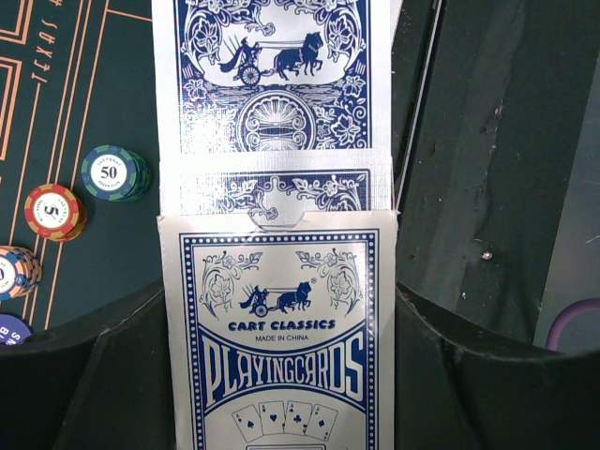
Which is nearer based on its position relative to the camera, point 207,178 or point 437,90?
point 207,178

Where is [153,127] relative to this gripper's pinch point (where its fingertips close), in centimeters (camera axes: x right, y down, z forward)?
(-11.0, -9.7, 14.2)

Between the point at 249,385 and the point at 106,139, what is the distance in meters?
0.259

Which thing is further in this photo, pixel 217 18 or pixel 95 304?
pixel 95 304

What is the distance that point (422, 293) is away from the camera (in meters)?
0.305

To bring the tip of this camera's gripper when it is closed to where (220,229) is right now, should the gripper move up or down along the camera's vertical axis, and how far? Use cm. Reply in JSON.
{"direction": "up", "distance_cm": 1.7}

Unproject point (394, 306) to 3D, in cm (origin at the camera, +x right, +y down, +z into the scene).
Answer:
(2.6, 2.1, 10.1)

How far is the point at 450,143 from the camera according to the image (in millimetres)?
301

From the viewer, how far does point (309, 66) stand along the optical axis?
0.098 metres

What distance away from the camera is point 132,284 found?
296 mm

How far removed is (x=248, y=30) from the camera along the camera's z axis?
9.8 cm

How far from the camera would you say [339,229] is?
0.327ft

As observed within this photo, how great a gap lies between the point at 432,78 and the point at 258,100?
0.824 feet

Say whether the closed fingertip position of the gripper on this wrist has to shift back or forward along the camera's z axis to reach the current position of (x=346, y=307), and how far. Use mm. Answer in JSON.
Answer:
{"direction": "back", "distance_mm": 47}

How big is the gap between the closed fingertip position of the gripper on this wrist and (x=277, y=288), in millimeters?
48

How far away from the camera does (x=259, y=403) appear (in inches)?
4.10

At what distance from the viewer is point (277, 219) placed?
0.329 ft

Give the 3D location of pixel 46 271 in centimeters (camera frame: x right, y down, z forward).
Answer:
(-20.2, 3.4, 29.3)

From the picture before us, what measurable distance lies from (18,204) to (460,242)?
359 mm

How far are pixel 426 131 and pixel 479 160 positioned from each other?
50mm

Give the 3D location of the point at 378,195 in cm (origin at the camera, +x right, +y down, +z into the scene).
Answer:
(2.2, -0.9, 10.0)

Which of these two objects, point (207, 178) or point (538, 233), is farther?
point (538, 233)

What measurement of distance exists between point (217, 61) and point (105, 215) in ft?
0.780

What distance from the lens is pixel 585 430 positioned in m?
0.029

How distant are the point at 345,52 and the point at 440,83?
23.8 centimetres
